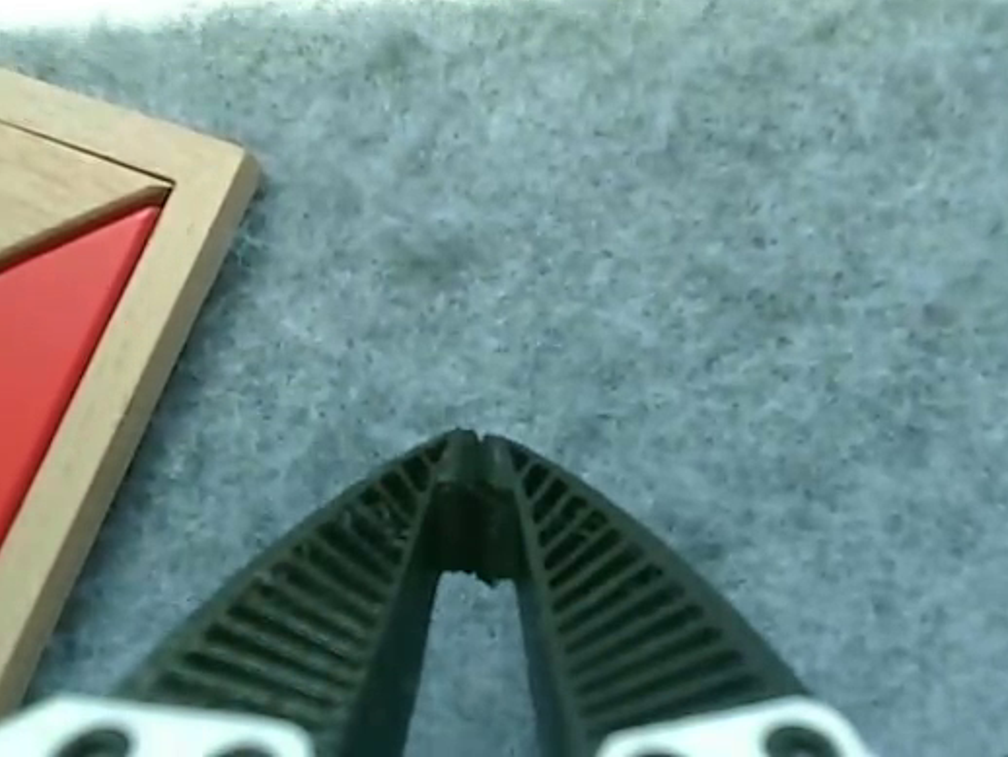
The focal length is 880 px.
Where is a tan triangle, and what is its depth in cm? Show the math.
Pixel: (32, 191)
Endpoints: (13, 260), (54, 142)
Size in the image = sqrt((54 - 13)^2 + (260 - 142)^2) = 125 px
True size: about 2.2 cm
Depth = focal length * true size / size in the image = 880 * 2.2 / 125 = 15.5 cm
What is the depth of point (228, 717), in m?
0.077
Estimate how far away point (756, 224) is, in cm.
15.4
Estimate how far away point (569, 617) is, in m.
0.091
